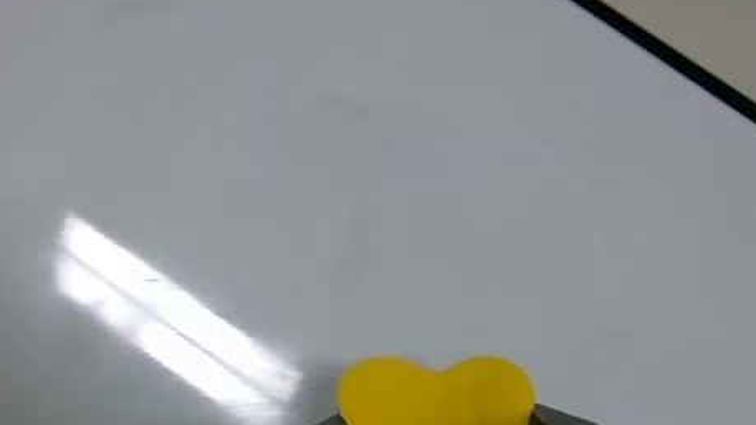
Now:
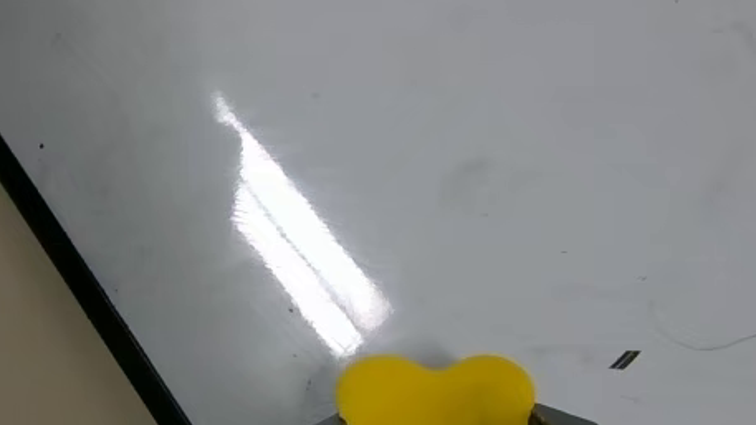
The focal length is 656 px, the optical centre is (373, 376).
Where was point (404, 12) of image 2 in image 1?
out of view
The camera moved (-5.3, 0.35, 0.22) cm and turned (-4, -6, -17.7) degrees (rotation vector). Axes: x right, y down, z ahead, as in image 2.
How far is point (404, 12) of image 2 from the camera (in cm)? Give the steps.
Match in image 1: out of view, so can't triangulate
Depth by eye ≈ 12.9 cm
